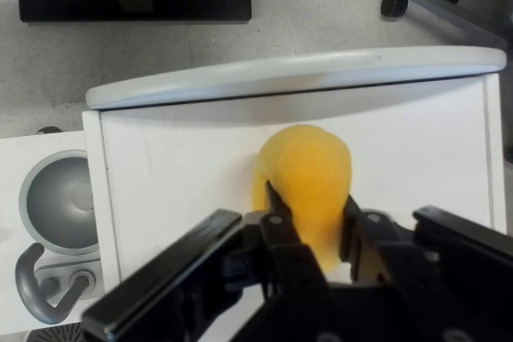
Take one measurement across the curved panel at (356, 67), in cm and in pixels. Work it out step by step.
Actual size ≈ 23.4 cm
Edges: (86, 93), (506, 54)
Apparent size = √((506 - 86)² + (93 - 54)²) = 422 px
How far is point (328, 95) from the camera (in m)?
0.216
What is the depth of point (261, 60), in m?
0.160
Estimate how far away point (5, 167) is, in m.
0.542
